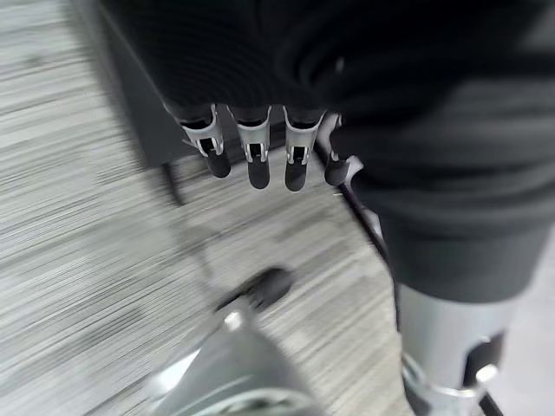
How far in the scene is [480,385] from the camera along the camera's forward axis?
0.077 metres

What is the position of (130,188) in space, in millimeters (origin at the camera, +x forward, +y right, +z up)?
(589, -332, 79)

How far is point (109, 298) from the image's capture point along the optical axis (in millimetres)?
524

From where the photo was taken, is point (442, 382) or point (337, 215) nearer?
point (442, 382)

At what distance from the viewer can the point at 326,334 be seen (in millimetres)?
639

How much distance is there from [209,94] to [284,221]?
2.020ft

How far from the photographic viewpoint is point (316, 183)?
2.538 feet

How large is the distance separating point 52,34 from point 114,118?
0.864ft

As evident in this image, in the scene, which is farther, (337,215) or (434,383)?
(337,215)

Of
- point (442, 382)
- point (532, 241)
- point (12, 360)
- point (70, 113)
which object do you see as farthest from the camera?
point (70, 113)

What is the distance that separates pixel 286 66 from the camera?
6.4cm

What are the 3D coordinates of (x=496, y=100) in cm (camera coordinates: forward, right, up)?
(4.7, 3.7, 2.1)

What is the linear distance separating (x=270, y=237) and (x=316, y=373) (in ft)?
1.055

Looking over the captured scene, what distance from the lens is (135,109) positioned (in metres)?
0.284

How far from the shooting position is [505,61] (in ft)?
0.142

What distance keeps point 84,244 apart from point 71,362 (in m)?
0.212

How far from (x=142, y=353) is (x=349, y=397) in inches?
17.73

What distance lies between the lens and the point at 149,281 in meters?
0.551

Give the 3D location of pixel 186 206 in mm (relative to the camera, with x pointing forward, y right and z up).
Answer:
(617, -221, 42)

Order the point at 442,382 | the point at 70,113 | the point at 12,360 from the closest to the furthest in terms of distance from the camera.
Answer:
the point at 442,382, the point at 12,360, the point at 70,113

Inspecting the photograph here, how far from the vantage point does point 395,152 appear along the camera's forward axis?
2.36 inches

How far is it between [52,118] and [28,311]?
1.306 feet

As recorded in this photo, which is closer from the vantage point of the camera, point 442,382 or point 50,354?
point 442,382
